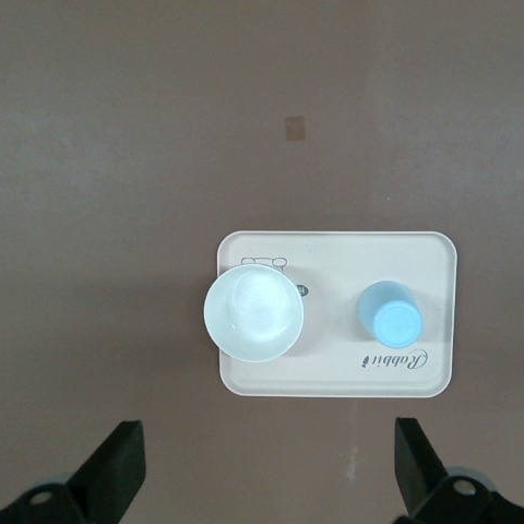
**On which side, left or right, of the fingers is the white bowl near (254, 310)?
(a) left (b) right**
(a) left

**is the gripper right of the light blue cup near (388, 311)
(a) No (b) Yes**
(a) No

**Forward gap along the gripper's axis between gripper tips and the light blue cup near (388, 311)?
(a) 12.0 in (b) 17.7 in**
(a) 12.0 in

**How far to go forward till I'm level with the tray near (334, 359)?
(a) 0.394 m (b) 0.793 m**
(a) 0.394 m

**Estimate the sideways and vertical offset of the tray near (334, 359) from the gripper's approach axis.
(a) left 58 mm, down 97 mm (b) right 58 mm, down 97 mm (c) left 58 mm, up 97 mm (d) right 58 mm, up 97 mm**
(b) right 58 mm, down 97 mm

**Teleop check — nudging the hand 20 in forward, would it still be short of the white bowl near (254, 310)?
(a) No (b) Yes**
(a) No

